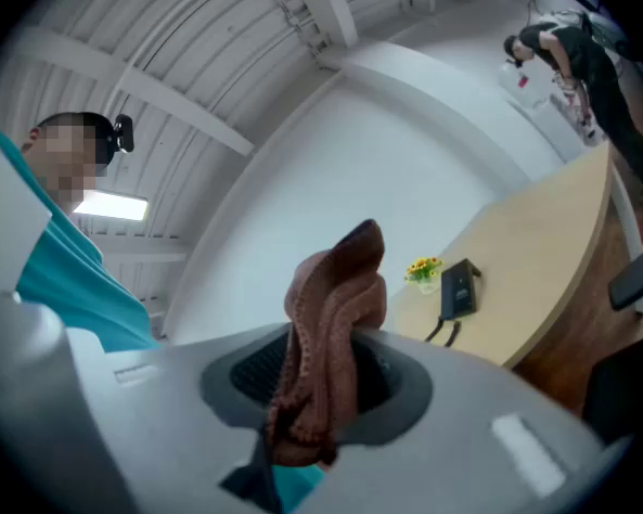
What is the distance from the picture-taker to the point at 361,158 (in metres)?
1.201

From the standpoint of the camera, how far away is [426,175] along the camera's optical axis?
1.042 metres

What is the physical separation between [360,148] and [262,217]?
1103mm

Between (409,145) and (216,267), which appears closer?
(409,145)

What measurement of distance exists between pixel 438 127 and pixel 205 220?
2593mm

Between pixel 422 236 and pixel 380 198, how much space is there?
1.378ft

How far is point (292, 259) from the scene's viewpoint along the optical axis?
1427 mm

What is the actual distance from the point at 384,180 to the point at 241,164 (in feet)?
4.777

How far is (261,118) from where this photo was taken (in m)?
1.384

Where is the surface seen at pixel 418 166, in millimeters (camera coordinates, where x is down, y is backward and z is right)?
(-685, -1060, 751)

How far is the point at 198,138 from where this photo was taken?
115.3cm

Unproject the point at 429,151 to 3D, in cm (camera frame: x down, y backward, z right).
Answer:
(-81.7, -101.7, 86.6)

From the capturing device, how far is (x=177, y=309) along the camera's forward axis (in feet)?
7.341

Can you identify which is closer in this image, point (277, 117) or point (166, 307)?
point (277, 117)

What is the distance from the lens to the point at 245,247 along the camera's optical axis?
1.610 metres

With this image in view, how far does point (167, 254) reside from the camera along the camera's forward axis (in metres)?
1.631

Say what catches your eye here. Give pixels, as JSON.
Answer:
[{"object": "brown cloth", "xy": [331, 333]}]
